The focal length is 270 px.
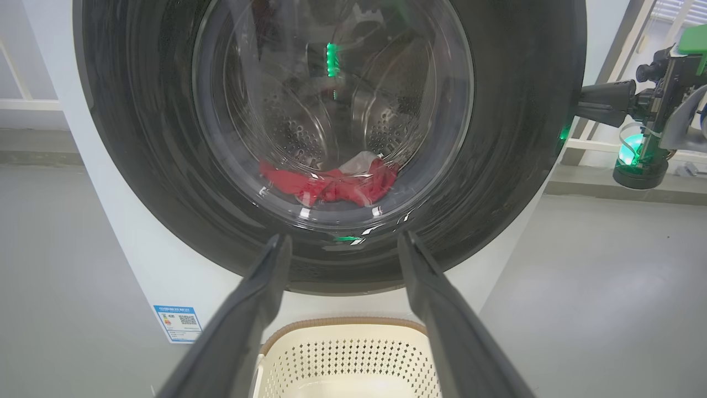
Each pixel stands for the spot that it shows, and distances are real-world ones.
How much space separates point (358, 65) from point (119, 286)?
77.2 centimetres

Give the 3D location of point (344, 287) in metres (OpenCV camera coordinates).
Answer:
(-0.015, 0.108, 0.392)

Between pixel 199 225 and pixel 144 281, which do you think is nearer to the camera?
pixel 199 225

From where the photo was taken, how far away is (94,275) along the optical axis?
0.673 meters

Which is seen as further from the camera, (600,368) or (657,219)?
(657,219)

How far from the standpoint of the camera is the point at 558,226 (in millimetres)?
1094

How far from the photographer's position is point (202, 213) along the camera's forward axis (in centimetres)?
32.9

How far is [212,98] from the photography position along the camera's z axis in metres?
0.309

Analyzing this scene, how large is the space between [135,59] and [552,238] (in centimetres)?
125.4

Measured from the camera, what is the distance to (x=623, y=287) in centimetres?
80.8

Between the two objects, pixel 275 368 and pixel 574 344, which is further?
pixel 574 344

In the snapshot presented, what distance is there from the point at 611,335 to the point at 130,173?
102.9 centimetres

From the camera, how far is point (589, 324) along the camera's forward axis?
679mm

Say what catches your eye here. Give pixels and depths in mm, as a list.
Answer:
- washing machine door [138, 137]: 274 mm
- clothes [331, 185]: 414 mm

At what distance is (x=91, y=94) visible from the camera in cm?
23.0

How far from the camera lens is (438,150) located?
355 mm

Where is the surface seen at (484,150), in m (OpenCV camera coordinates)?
(0.149, -0.073, 0.307)

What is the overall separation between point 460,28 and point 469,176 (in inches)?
6.26
